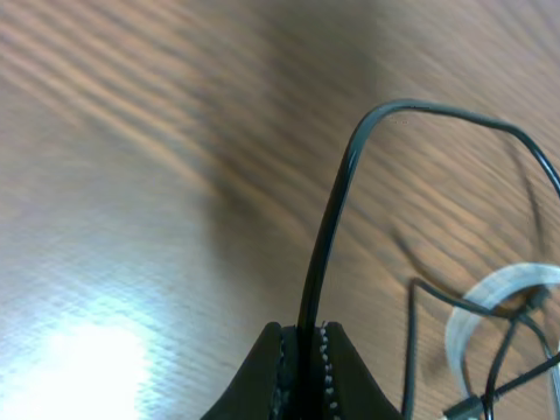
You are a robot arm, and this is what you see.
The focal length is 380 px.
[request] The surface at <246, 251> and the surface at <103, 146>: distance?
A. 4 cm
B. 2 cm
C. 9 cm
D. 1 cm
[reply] C
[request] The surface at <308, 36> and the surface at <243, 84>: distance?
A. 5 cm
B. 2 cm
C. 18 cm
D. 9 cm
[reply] A
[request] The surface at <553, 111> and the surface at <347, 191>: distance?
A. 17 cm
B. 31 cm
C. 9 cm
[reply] A
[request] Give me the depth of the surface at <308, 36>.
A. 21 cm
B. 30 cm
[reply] A
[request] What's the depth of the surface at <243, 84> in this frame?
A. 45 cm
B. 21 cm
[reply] B
